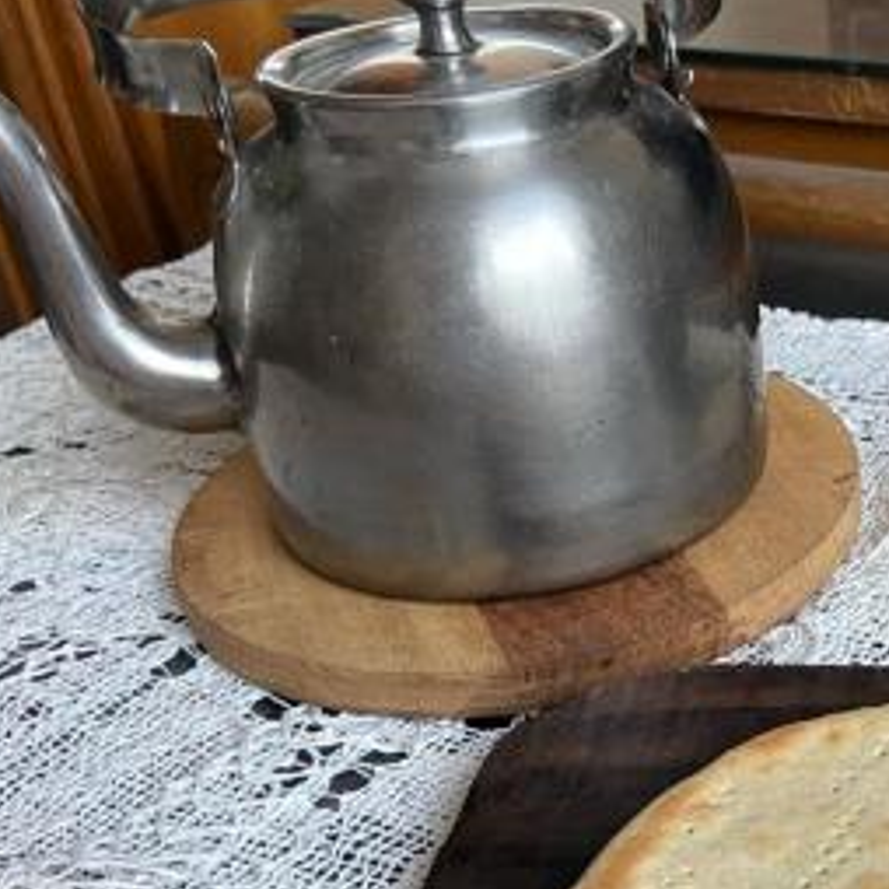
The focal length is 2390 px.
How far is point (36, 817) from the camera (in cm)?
65.5
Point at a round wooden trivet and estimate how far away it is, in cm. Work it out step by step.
Pixel: (516, 635)
Edges: (201, 635), (845, 551)
Span in the image = √((845 − 201)² + (635 − 551)²) = 649 px
Real span ≈ 18.8 cm
Depth = focal length × real span ÷ span in the image = 2390 × 18.8 ÷ 649 = 69.2 cm
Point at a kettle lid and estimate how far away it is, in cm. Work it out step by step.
Pixel: (446, 43)
Edges: (267, 61), (628, 29)
Span in the image = √((628 − 267)² + (61 − 29)²) = 362 px
Real span ≈ 10.0 cm
Depth = focal length × real span ÷ span in the image = 2390 × 10.0 ÷ 362 = 66.0 cm
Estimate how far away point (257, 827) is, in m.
0.644
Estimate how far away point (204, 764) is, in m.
0.670
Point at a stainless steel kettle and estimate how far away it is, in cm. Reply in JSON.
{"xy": [428, 243], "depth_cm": 63.9}
